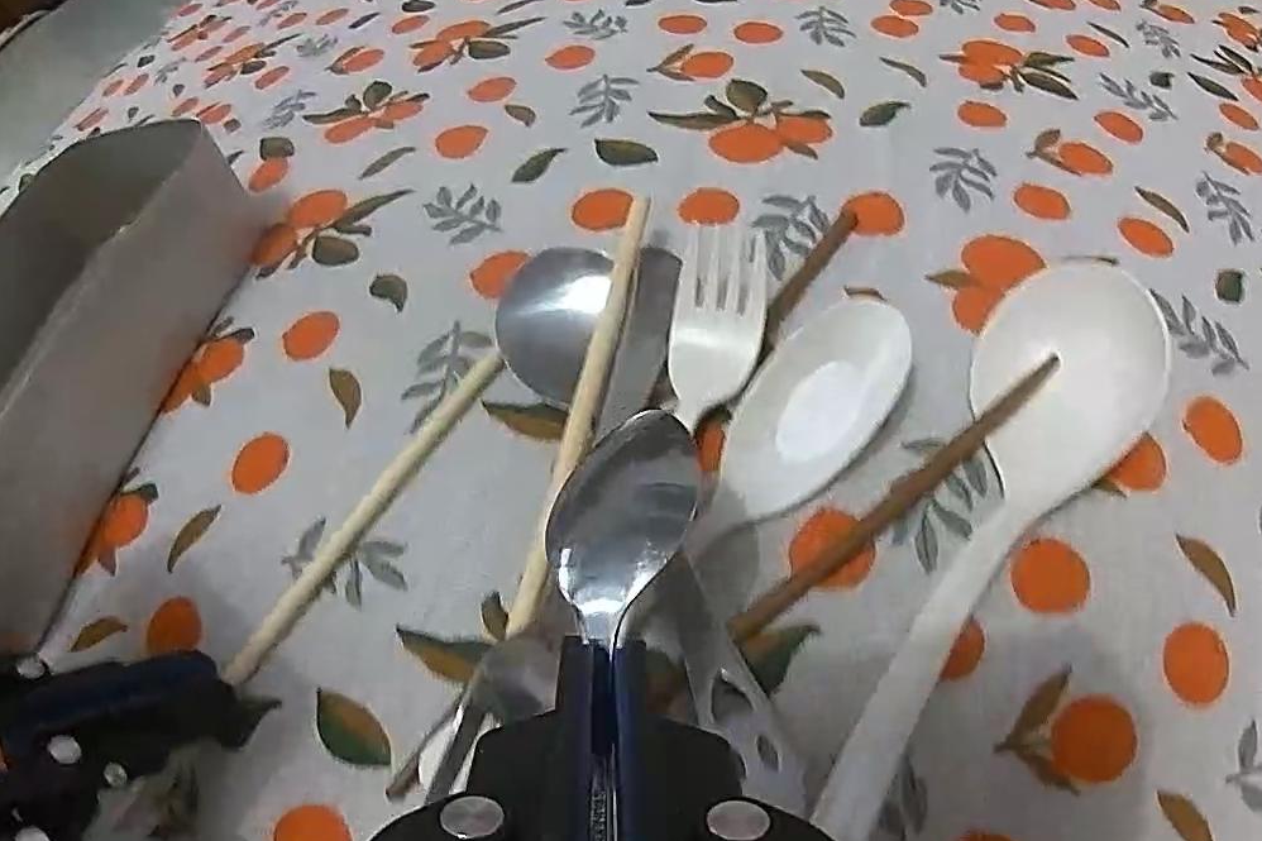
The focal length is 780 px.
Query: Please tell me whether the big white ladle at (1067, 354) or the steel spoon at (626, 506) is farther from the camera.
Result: the big white ladle
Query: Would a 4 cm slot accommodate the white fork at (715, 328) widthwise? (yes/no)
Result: yes
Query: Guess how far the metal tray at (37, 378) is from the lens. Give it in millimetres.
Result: 188 mm
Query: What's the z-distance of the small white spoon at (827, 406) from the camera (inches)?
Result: 7.2 in
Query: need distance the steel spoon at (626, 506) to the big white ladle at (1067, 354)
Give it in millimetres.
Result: 128 mm
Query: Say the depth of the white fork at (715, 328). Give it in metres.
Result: 0.205 m
